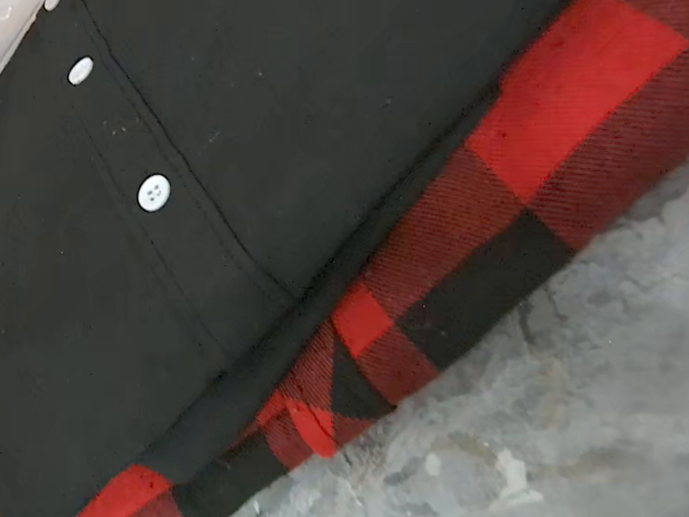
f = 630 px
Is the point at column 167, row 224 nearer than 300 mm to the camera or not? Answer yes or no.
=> yes
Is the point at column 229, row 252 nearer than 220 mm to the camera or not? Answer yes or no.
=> yes
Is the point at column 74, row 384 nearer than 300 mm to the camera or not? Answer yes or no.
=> yes
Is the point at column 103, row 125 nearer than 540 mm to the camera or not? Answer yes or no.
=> yes
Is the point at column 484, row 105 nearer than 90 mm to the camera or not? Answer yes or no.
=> no
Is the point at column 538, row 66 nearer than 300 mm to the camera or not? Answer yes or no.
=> yes
